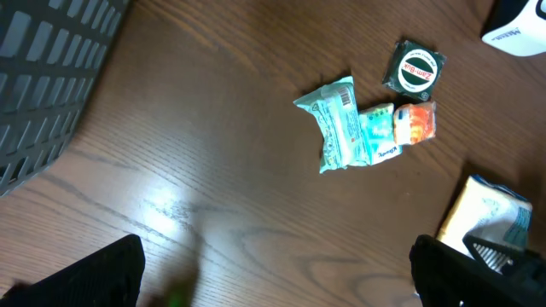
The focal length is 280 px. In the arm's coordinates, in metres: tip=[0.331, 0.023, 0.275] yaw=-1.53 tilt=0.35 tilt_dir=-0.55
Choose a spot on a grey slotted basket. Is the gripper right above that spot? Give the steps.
Grey slotted basket: pixel (57, 32)
Where the gripper would land: (232, 143)
Offset right in the picture ≈ -0.131 m
Offset up in the picture ≈ 0.101 m
Picture right, in the arm's axes = (cos(yaw), sin(yaw)) = (cos(-1.53), sin(-1.53)) = (0.041, -0.999)
Picture up, in the arm's axes = (-sin(yaw), cos(yaw)) = (0.999, 0.041)
Move = offset right * picture right + offset up * picture up = -0.131 * (0.041, -0.999) + 0.101 * (0.999, 0.041) = (0.096, 0.135) m
New position = tip + move = (0.331, 0.023) + (0.096, 0.135) = (0.427, 0.158) m
Length of the move = sqrt(0.096^2 + 0.135^2) = 0.166 m
Lined up (within 0.02 m)? 0.166 >= 0.02, so no
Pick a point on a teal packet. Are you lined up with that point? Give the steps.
Teal packet: pixel (330, 102)
Where the gripper would land: (232, 143)
Offset right in the picture ≈ 0.120 m
Offset up in the picture ≈ 0.055 m
Picture right, in the arm's axes = (cos(yaw), sin(yaw)) = (cos(-1.53), sin(-1.53)) = (0.041, -0.999)
Picture up, in the arm's axes = (-sin(yaw), cos(yaw)) = (0.999, 0.041)
Move = offset right * picture right + offset up * picture up = 0.120 * (0.041, -0.999) + 0.055 * (0.999, 0.041) = (0.060, -0.118) m
New position = tip + move = (0.331, 0.023) + (0.060, -0.118) = (0.391, -0.095) m
Length of the move = sqrt(0.060^2 + (-0.118)^2) = 0.132 m
Lined up (within 0.02 m)? 0.132 >= 0.02, so no
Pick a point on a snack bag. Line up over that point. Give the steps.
Snack bag: pixel (414, 115)
Where the gripper would land: (232, 143)
Offset right in the picture ≈ 0.231 m
Offset up in the picture ≈ 0.040 m
Picture right, in the arm's axes = (cos(yaw), sin(yaw)) = (cos(-1.53), sin(-1.53)) = (0.041, -0.999)
Picture up, in the arm's axes = (-sin(yaw), cos(yaw)) = (0.999, 0.041)
Move = offset right * picture right + offset up * picture up = 0.231 * (0.041, -0.999) + 0.040 * (0.999, 0.041) = (0.049, -0.229) m
New position = tip + move = (0.331, 0.023) + (0.049, -0.229) = (0.380, -0.206) m
Length of the move = sqrt(0.049^2 + (-0.229)^2) = 0.234 m
Lined up to begin with (within 0.02 m)? 0.234 >= 0.02, so no
